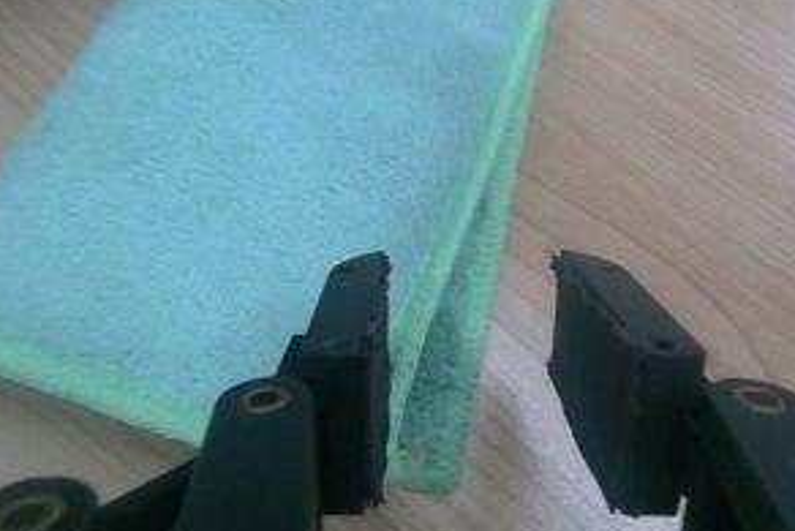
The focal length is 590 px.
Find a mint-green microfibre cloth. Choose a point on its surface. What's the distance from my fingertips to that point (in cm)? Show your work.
Where the fingertips would meet: at (467, 300), depth ≈ 11.2 cm
Mint-green microfibre cloth: at (276, 132), depth ≈ 16.4 cm
Ahead = object depth - fingertip depth = 16.4 - 11.2 = 5.2 cm
Right of the fingertips ≈ -4.9 cm
Down from the fingertips ≈ -4.4 cm
Distance = √(ahead² + right² + down²) = √(5.2² + (-4.9)² + (-4.4)²) = 8.4 cm
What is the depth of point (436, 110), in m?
0.17
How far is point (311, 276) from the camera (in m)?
0.14
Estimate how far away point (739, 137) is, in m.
0.17
